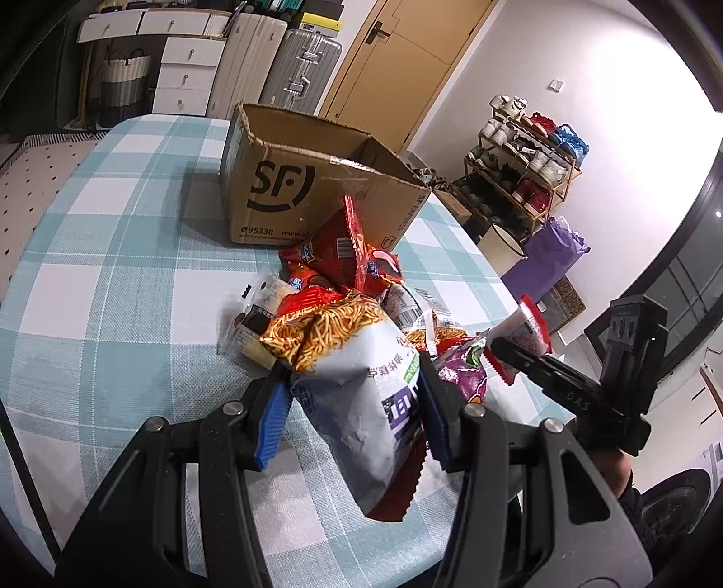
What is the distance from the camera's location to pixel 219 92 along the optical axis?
116.5 centimetres

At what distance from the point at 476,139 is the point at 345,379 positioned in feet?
7.87

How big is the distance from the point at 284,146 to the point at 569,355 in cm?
204.8

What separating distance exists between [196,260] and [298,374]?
20.2cm

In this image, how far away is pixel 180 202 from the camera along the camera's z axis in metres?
0.27

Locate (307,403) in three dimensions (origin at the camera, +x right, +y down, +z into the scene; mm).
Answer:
(-16, 42, 92)

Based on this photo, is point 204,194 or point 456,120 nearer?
point 204,194

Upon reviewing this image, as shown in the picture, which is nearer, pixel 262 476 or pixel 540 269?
pixel 262 476

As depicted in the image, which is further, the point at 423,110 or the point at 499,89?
the point at 423,110

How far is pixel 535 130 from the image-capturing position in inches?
46.79

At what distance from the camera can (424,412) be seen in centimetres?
8.6

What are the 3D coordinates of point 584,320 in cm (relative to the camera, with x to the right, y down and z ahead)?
(144.9, 21.2, 128.2)

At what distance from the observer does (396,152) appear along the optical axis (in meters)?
2.52

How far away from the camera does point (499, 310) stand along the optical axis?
41.1 centimetres

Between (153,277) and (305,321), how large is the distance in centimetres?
18.9

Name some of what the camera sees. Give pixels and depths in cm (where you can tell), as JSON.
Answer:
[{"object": "noodle bag", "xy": [357, 376], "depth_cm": 8.4}, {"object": "shoe rack", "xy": [524, 158], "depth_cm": 127.0}, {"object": "open cardboard box", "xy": [312, 190], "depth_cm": 24.2}, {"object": "dark wrapped snack", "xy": [258, 317], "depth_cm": 19.4}, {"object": "checked table", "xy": [91, 290]}]

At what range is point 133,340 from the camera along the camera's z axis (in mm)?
159

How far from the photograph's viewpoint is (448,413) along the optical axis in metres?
0.07
